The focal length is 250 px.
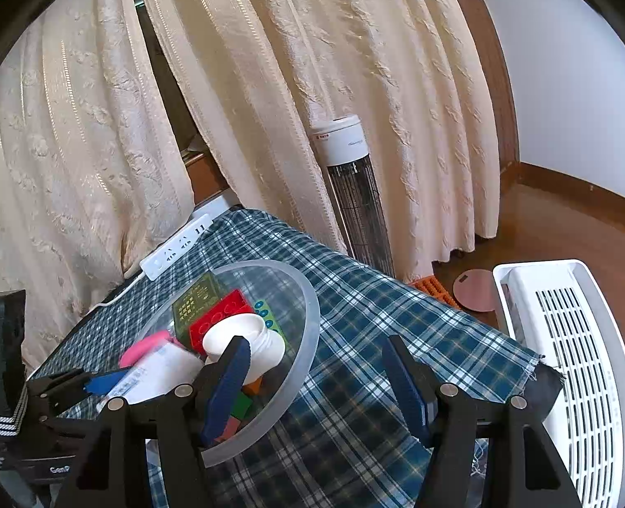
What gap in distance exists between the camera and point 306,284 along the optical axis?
20.9 cm

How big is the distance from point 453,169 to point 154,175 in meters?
1.031

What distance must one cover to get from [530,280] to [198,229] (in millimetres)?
620

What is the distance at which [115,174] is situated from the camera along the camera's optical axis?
426 mm

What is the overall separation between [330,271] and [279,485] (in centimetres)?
20.0

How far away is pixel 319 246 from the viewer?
0.311 metres

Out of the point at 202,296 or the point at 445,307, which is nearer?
the point at 445,307

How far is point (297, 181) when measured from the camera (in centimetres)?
53.2

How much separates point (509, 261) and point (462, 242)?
29.8cm

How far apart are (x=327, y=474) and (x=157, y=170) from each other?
49.9 centimetres

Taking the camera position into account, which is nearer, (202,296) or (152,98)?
(202,296)

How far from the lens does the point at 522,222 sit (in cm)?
120.7

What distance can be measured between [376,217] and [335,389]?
56.4 centimetres

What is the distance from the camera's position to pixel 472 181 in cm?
97.8

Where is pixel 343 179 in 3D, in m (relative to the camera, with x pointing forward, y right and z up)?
(0.571, 0.072, 0.174)

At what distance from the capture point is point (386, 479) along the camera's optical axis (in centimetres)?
9.1

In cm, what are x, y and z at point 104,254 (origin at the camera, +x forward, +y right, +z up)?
(41.7, -45.1, 0.9)

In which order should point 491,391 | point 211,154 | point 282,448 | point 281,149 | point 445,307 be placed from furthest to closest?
1. point 211,154
2. point 281,149
3. point 445,307
4. point 282,448
5. point 491,391

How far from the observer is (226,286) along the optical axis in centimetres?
27.5

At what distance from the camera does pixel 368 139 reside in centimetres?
72.7

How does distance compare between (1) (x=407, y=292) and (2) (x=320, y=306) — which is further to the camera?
(2) (x=320, y=306)

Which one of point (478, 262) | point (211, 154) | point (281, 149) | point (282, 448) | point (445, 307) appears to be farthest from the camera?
point (478, 262)

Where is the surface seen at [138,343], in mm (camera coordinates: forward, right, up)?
(194, -170, -83)
